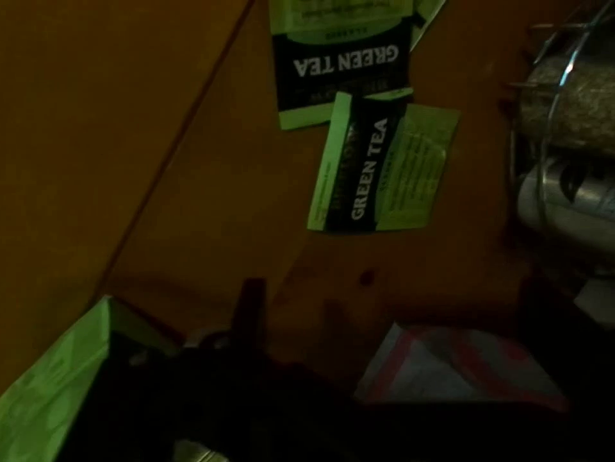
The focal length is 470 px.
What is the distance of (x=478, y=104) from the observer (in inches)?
10.04

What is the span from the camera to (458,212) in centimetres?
27.9

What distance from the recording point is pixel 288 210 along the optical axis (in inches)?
9.26

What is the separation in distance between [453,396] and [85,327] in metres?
0.185

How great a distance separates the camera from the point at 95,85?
182 millimetres

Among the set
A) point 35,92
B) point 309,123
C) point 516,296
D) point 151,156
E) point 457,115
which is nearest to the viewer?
point 35,92

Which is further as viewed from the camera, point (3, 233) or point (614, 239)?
point (614, 239)

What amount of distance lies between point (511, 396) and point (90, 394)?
22.0 centimetres

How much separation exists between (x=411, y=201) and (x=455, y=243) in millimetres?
49

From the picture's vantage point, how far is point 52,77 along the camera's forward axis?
17.6 centimetres

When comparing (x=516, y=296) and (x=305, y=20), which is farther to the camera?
(x=516, y=296)

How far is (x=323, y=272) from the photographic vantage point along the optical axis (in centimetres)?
25.8

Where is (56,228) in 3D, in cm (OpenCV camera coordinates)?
(-10.5, -0.1, 19.6)

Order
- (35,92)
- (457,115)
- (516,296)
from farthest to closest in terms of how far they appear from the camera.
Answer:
(516,296), (457,115), (35,92)

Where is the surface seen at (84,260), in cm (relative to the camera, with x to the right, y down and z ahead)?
(-9.8, 1.3, 20.5)

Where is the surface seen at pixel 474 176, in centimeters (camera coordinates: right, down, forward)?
(9.7, -3.2, 27.3)

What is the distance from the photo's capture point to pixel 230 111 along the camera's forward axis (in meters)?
0.206

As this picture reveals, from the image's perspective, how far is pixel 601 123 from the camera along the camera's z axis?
0.679 ft

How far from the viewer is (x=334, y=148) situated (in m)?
0.232

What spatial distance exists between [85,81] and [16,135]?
33 mm

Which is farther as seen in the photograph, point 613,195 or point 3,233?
point 613,195

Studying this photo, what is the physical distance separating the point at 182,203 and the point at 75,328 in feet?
0.236

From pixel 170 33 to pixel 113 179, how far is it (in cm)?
6.4
